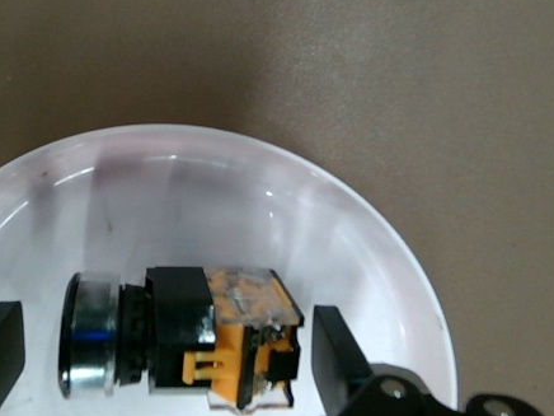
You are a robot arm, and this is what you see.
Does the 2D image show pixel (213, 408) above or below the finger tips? below
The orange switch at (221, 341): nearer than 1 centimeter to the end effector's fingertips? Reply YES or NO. NO
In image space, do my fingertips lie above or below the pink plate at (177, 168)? below
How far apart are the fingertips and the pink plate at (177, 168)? 5.0 centimeters
